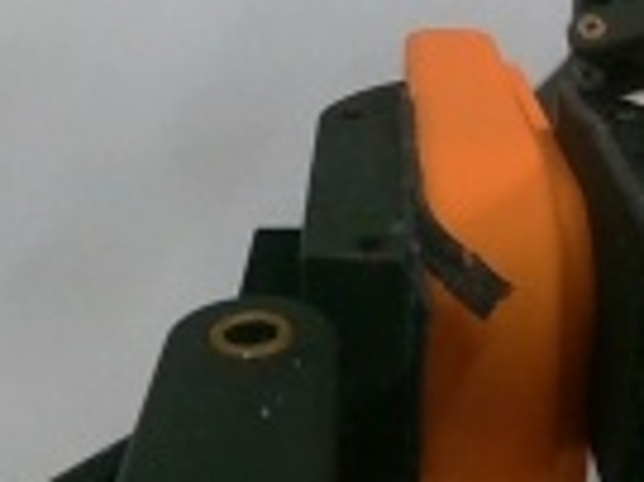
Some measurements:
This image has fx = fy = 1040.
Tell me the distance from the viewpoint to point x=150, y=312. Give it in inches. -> I'd say 10.8 inches.
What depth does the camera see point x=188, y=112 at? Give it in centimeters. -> Estimated at 31.4 centimeters.
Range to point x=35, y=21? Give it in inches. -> About 12.2 inches from the camera.
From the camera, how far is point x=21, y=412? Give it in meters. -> 0.248 meters, roughly.
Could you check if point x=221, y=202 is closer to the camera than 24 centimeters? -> no
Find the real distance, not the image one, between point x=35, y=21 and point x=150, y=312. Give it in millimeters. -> About 100 millimeters apart.
